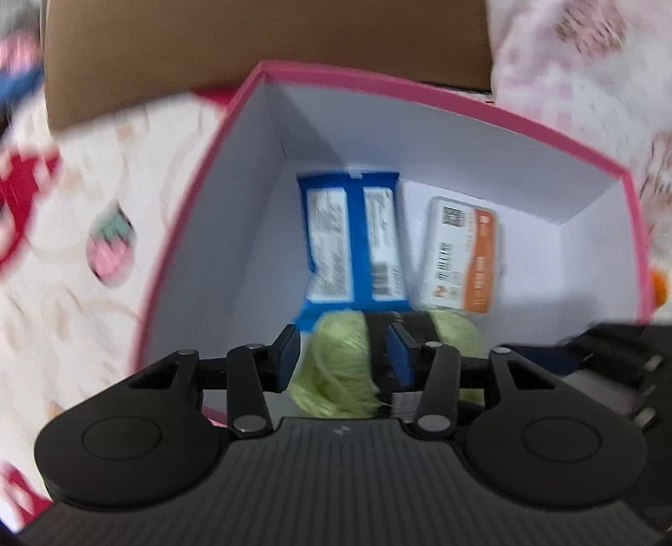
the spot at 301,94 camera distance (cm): 19.8
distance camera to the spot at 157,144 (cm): 27.9
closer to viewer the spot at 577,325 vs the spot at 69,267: spot at 577,325
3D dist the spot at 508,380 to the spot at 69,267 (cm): 35.9
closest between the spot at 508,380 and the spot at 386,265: spot at 508,380
